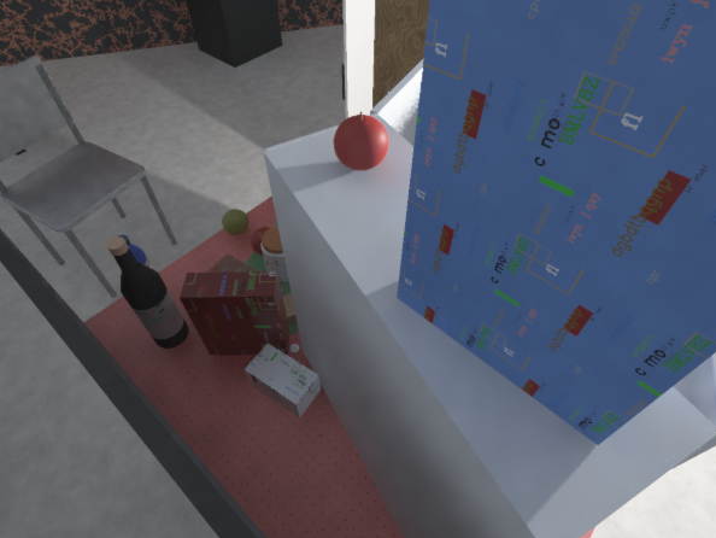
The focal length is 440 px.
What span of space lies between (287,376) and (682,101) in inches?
30.64

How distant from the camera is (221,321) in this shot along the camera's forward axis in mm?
855

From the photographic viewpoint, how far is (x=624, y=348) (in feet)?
0.865

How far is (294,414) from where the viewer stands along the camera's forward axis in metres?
0.873

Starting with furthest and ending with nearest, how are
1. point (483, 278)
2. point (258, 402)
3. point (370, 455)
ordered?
point (258, 402)
point (370, 455)
point (483, 278)

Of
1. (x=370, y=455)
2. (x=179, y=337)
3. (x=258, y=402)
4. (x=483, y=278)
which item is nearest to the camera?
(x=483, y=278)

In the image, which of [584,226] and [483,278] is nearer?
[584,226]

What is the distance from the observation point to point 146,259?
0.995 meters

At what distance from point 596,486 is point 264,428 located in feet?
2.177

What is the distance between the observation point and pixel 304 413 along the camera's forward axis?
87.8 centimetres

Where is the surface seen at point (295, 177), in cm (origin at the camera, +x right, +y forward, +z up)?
(-7.5, 53.4, 11.0)

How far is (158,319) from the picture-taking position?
0.886 m

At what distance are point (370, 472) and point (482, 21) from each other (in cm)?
74.8

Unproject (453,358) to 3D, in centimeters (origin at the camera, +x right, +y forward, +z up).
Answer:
(8.1, 38.0, -7.7)

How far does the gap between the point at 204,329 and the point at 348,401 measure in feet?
1.146

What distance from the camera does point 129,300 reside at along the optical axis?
834mm

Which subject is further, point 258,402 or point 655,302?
point 258,402

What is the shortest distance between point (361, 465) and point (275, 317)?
1.034 feet

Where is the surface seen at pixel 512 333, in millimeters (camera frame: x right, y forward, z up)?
(113, 329, -48)

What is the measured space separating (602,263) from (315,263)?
1.184 ft

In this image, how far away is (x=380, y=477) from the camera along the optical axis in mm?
720

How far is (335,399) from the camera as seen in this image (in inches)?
32.42

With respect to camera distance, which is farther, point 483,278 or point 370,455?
point 370,455
